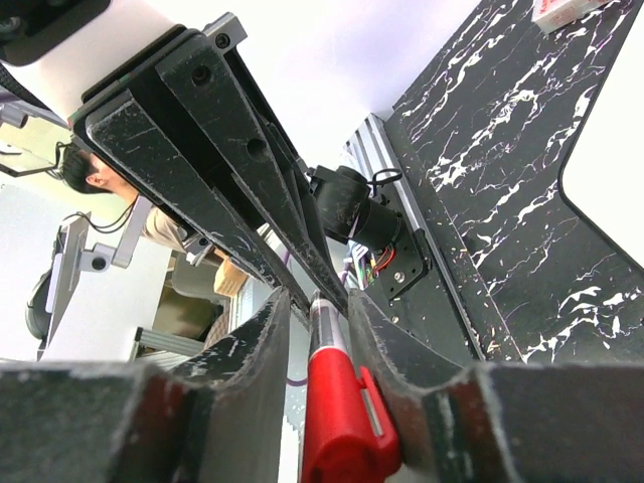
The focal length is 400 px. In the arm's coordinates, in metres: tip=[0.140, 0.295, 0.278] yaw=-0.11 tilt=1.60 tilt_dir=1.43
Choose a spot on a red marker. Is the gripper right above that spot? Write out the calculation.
Red marker: pixel (347, 450)
Going straight down, the gripper lands at: (632, 430)
Gap right in the picture: about 0.046 m, after correcting for the viewing angle (in raw pixels, the point is left of the landing spot)
Gap up in the picture: about -0.068 m
Picture right, in the arm's axes = (cos(yaw), sin(yaw)) = (cos(-0.11), sin(-0.11)) = (0.994, -0.110)
Picture up, in the arm's axes = (-sin(yaw), cos(yaw)) = (0.110, 0.994)
Move = gap right * picture right + gap up * picture up = 0.046 * (0.994, -0.110) + (-0.068) * (0.110, 0.994) = (0.038, -0.073) m
New position = tip + move = (0.140, 0.295) + (0.038, -0.073) = (0.178, 0.222) m
Length of the move = sqrt(0.038^2 + (-0.073)^2) = 0.082 m
Lined up (within 0.02 m)? 0.082 >= 0.02, so no
